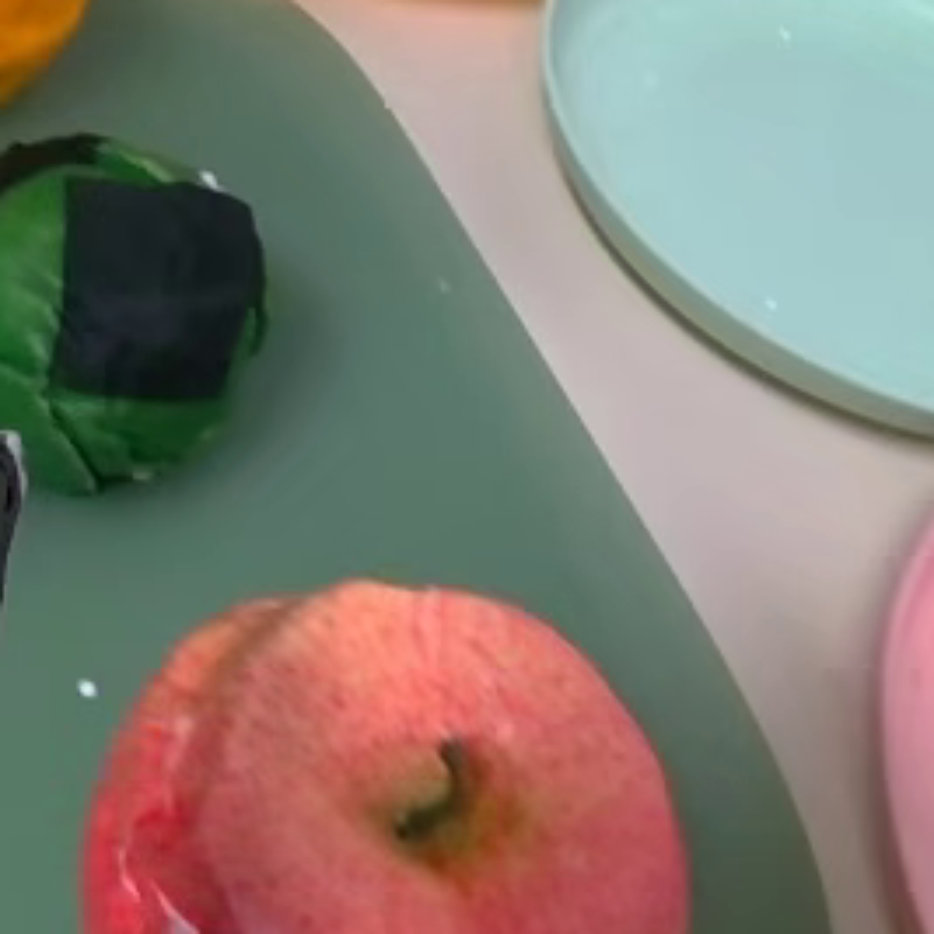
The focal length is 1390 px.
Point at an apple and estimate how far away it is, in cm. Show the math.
Position in the image: (386, 886)
Endpoints: (85, 893), (687, 893)
Size in the image = 687 − 85 = 602 px
True size ≈ 7.6 cm
Depth = focal length × true size ÷ size in the image = 1390 × 7.6 ÷ 602 = 17.5 cm
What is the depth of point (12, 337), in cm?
22.1
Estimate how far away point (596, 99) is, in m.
0.367
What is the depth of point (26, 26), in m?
0.287
